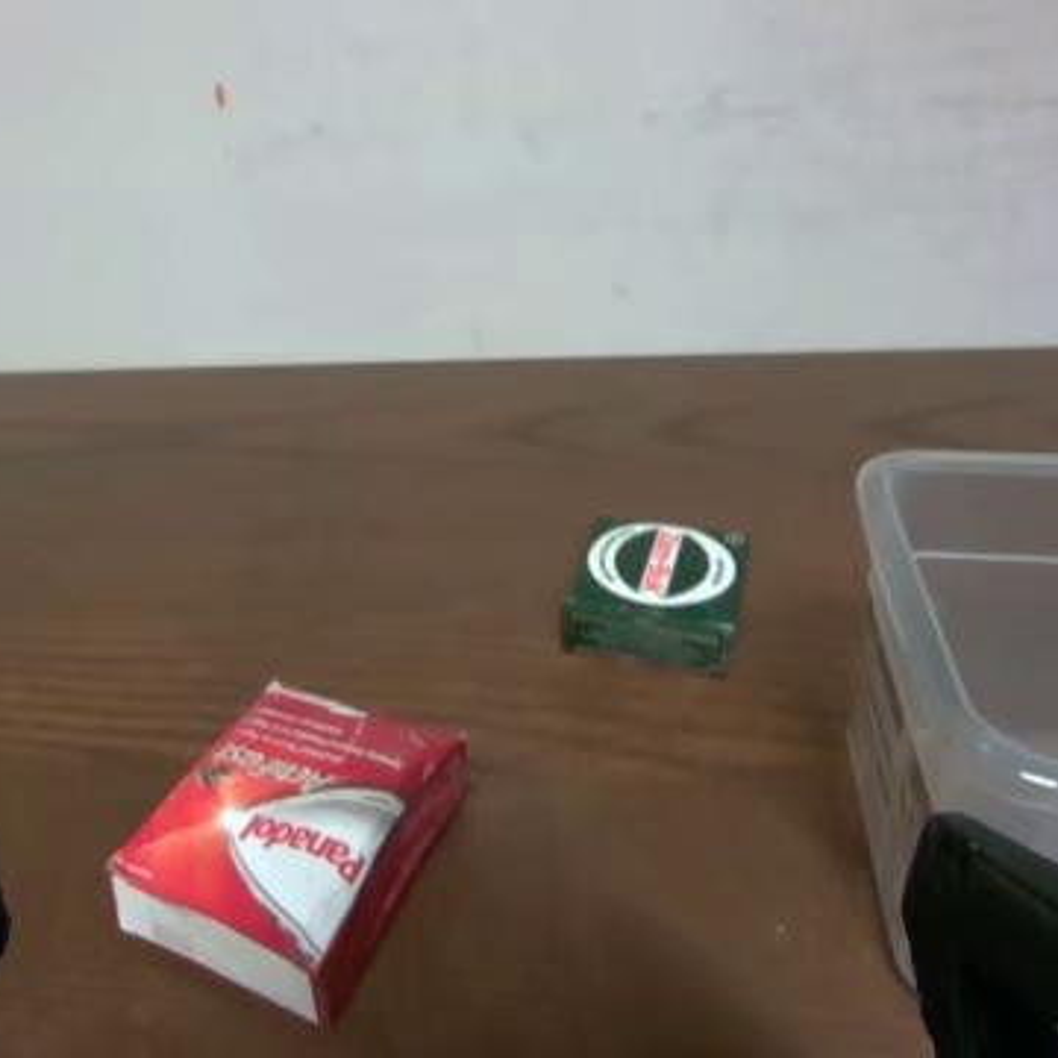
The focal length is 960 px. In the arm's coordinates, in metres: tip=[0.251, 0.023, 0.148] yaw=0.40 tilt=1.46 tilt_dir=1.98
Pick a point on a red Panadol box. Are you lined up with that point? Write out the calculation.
Red Panadol box: at (292, 877)
Spot straight below the gripper: below the image
Offset right in the image ≈ -0.043 m
Offset up in the image ≈ 0.099 m
Image right, in the arm's axes = (cos(yaw), sin(yaw)) = (cos(0.40), sin(0.40)) = (0.921, 0.389)
Image up, in the arm's axes = (-sin(yaw), cos(yaw)) = (-0.389, 0.921)
Move = offset right × image right + offset up × image up = -0.043 × (0.921, 0.389) + 0.099 × (-0.389, 0.921) = (-0.078, 0.074) m
New position = tip + move = (0.251, 0.023) + (-0.078, 0.074) = (0.173, 0.097) m
Length of the move = √((-0.078)² + 0.074²) = 0.108 m
Lined up (within 0.02 m)? 0.108 ≥ 0.02, so no
